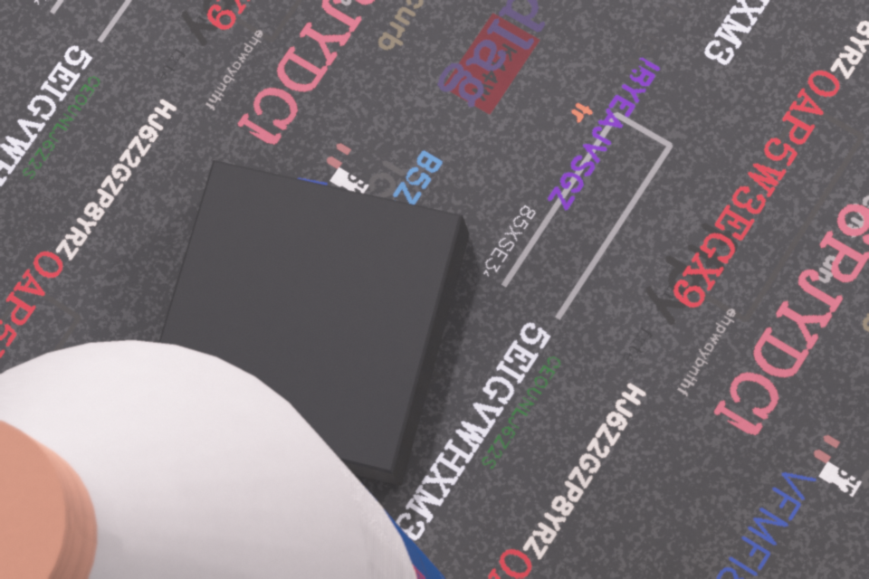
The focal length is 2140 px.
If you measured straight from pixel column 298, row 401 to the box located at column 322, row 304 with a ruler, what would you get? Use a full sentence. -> The Euclidean distance from pixel column 298, row 401 to the box located at column 322, row 304 measures 2.8 cm.
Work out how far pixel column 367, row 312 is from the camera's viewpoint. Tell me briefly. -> Pixel column 367, row 312 is at a depth of 59.0 cm.
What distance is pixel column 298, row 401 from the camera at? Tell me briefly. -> The depth of pixel column 298, row 401 is 58.6 cm.
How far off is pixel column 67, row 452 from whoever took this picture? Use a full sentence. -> The distance from the camera to pixel column 67, row 452 is 31.4 cm.
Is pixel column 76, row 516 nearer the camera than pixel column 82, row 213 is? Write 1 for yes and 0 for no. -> 1
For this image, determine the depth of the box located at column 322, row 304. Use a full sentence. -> In camera coordinates, the box located at column 322, row 304 has a depth of 59.2 cm.
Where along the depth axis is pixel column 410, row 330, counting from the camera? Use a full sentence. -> Pixel column 410, row 330 appears at a camera distance of 58.7 cm.
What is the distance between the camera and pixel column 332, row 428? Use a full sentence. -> Pixel column 332, row 428 has a depth from the camera of 58.3 cm.
